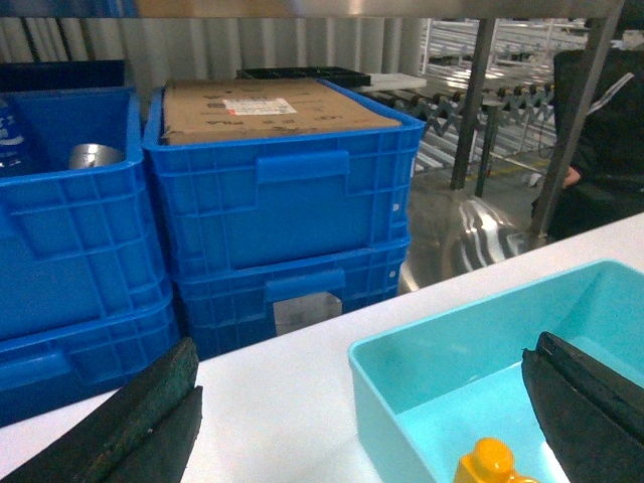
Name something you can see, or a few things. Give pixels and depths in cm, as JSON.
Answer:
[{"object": "yellow brick", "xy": [488, 465], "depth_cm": 27.1}]

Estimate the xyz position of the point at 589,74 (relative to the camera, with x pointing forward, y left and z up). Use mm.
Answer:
(997, -636, 441)

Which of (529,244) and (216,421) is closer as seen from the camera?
(216,421)

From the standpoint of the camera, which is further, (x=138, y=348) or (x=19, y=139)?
(x=19, y=139)

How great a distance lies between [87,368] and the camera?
1.410 ft

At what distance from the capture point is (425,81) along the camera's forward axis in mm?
1796

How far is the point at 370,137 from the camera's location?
0.466 m

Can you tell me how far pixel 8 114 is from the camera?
56.6 cm

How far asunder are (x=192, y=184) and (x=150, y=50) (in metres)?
1.523

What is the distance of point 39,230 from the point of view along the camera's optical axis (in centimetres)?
34.8

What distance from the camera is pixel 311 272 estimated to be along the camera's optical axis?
0.523 meters

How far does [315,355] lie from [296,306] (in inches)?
4.63

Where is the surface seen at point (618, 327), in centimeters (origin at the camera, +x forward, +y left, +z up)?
(42.3, -30.0, -7.8)

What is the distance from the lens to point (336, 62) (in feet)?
6.554

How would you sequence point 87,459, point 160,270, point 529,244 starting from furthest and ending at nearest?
point 529,244 → point 160,270 → point 87,459

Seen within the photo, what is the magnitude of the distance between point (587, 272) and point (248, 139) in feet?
1.223

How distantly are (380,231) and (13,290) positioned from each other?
39.9cm

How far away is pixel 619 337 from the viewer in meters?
0.424
